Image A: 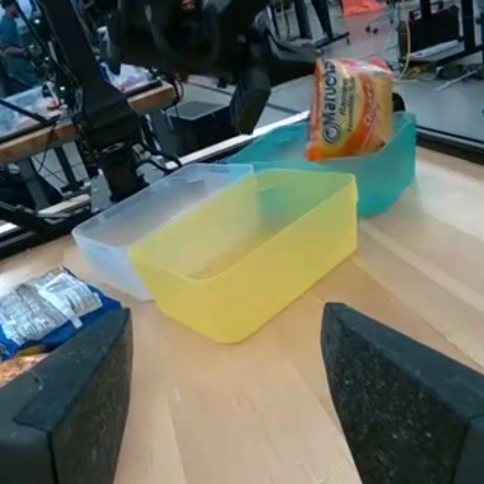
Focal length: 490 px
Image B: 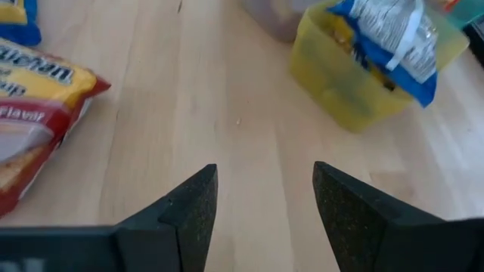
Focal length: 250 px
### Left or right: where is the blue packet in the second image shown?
right

